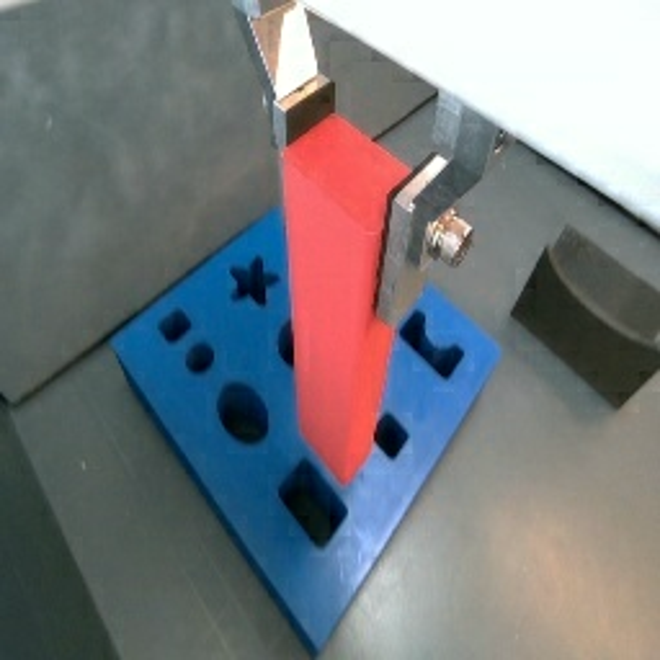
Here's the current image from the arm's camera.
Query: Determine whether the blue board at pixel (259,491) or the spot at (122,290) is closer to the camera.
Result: The blue board at pixel (259,491).
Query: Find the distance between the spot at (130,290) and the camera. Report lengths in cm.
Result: 38.0 cm.
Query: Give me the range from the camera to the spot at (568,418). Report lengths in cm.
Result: 37.3 cm.
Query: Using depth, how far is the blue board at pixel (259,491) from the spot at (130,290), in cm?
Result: 20.8 cm.
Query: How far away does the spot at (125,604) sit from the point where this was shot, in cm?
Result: 27.8 cm.
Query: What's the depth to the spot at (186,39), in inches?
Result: 15.6 in.
